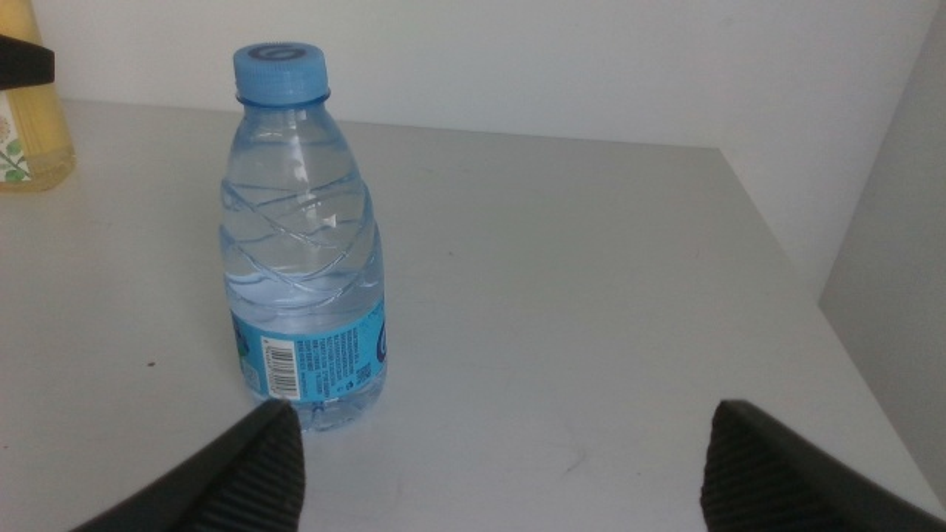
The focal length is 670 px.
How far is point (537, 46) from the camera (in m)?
0.572
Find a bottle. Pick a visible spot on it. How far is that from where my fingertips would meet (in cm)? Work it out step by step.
Where the fingertips would meet: pixel (504, 449), depth ≈ 11.9 cm
Bottle: pixel (300, 241), depth ≈ 25.0 cm
Forward = object depth - fingertip depth = 25.0 - 11.9 = 13.1 cm
Right of the fingertips ≈ -6.8 cm
Down from the fingertips ≈ -4.2 cm
Distance = √(forward² + right² + down²) = √(13.1² + (-6.8)² + (-4.2)²) = 15.3 cm
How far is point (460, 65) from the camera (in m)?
0.586
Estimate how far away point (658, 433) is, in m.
0.308
